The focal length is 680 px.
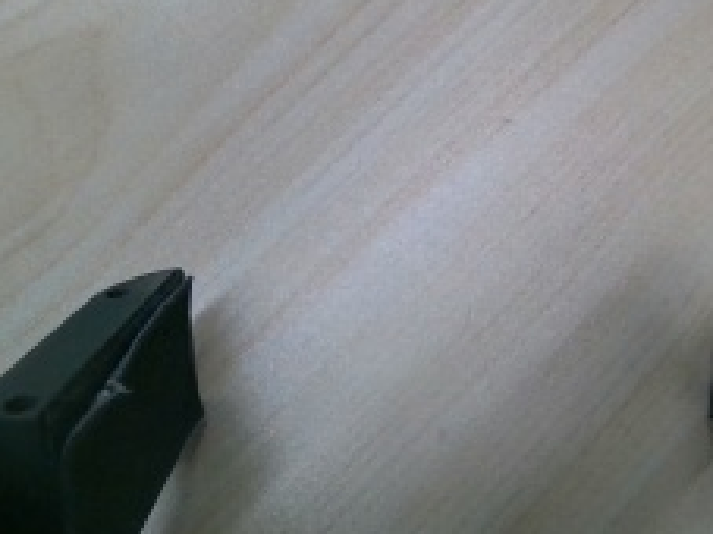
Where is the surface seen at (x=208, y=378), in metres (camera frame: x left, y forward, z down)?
(0.023, 0.106, 0.017)

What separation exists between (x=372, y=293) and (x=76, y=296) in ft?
0.15

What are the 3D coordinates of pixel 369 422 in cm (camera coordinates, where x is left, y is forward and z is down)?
(-0.2, 10.3, 2.4)

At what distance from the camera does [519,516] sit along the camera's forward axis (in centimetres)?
9.9

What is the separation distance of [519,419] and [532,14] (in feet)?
0.24

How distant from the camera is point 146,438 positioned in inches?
3.03

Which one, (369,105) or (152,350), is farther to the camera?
(369,105)

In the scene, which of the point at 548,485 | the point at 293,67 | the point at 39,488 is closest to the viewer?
the point at 39,488

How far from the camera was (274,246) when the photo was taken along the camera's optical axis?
0.366 feet

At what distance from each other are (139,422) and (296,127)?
0.06 meters

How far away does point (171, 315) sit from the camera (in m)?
0.08

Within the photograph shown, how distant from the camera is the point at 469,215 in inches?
4.40

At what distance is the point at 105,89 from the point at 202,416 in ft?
0.20

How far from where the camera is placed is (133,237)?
0.11 meters

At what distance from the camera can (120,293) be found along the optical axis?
83 mm

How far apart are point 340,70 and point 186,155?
0.100ft

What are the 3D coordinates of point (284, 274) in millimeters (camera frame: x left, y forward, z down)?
(11, 110, 1)

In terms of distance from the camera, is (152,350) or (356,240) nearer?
(152,350)

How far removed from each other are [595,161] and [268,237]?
0.06m

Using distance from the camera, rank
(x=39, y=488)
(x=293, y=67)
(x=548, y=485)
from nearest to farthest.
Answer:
(x=39, y=488), (x=548, y=485), (x=293, y=67)

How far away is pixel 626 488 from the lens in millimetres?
99

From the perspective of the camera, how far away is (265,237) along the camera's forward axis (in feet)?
0.37

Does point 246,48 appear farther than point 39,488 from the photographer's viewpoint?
Yes
